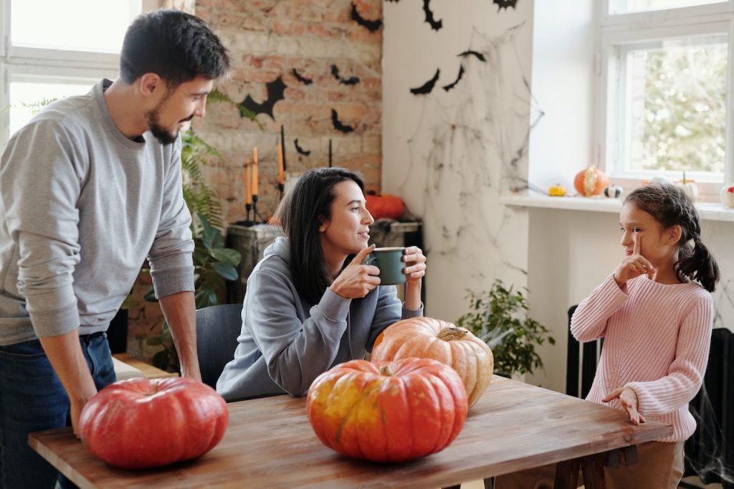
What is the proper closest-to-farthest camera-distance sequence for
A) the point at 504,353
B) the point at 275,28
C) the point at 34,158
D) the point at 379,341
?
1. the point at 34,158
2. the point at 379,341
3. the point at 504,353
4. the point at 275,28

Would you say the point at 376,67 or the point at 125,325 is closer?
the point at 125,325

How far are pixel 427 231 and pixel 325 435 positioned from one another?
2813mm

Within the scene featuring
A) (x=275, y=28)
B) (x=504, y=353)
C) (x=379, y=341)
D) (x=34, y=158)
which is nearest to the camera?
(x=34, y=158)

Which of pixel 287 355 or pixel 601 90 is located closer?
pixel 287 355

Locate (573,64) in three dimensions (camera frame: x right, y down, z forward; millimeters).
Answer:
(859, -748, 3576)

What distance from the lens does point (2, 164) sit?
150 centimetres

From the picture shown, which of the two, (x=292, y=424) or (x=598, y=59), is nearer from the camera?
(x=292, y=424)

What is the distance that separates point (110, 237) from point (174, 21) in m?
0.43

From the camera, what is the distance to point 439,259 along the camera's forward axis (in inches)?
160

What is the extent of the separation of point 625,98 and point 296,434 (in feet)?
8.37

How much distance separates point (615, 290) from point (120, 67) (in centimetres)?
126

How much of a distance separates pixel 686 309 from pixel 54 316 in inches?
56.1

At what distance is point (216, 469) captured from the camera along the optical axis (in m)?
1.34

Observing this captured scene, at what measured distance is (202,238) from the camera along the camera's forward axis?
3748 mm

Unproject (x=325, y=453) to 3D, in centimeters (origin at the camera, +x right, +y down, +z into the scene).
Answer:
(-7, 35, 143)

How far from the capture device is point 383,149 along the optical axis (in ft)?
14.5

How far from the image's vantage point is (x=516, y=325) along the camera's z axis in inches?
134

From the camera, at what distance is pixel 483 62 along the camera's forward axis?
12.3 feet

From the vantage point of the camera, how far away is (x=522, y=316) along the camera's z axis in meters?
3.58

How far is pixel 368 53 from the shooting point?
4348 millimetres

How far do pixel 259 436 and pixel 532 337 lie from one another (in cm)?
212

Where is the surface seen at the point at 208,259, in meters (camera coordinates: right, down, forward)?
(-0.70, 0.07, 3.82)
